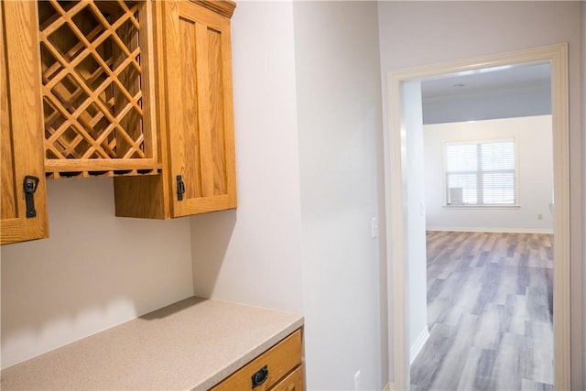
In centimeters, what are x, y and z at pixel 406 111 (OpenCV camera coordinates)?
(85, -63, 317)

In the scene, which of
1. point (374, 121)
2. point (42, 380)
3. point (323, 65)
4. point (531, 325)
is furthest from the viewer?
point (531, 325)

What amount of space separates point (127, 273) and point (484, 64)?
2.10 m

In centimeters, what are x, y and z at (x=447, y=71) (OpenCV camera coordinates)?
(88, -71, 243)

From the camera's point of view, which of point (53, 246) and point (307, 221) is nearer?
point (53, 246)

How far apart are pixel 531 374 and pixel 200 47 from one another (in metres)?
3.03

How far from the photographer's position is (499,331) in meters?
3.78

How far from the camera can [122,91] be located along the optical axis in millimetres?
1389

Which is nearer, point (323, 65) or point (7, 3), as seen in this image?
point (7, 3)

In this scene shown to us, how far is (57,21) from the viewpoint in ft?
3.95

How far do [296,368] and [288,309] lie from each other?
0.76 ft

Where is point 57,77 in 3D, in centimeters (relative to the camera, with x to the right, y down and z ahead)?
(-67, -33, 120)

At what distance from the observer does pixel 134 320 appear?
5.69 ft

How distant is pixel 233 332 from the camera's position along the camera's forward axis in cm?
158

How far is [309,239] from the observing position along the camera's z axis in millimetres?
1775

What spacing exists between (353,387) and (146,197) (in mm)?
1454

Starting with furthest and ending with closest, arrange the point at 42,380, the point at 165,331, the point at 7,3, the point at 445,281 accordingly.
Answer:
the point at 445,281, the point at 165,331, the point at 42,380, the point at 7,3

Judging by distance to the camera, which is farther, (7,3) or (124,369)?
(124,369)

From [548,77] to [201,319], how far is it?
5.75 meters

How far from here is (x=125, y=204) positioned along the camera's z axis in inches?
63.5

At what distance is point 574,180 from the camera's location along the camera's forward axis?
2.14m

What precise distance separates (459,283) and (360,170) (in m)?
3.85

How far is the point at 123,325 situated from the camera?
1.69 m
